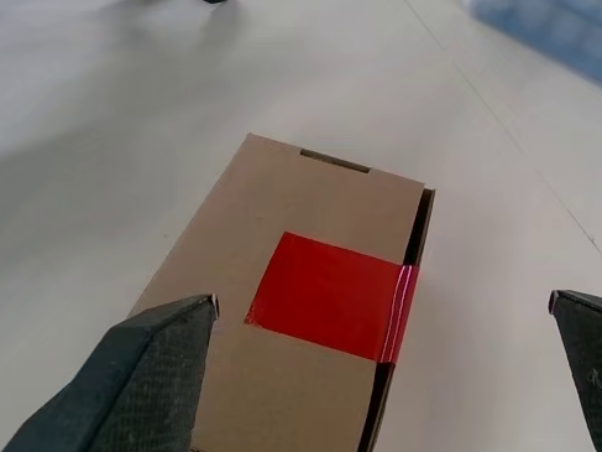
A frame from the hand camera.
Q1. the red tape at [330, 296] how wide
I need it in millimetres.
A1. I'd put it at 53 millimetres.

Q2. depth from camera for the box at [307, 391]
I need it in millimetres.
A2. Depth: 158 millimetres.

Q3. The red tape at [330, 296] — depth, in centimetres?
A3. Around 18.2 centimetres.

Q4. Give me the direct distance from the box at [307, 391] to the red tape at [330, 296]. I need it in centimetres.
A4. The distance is about 3.8 centimetres.

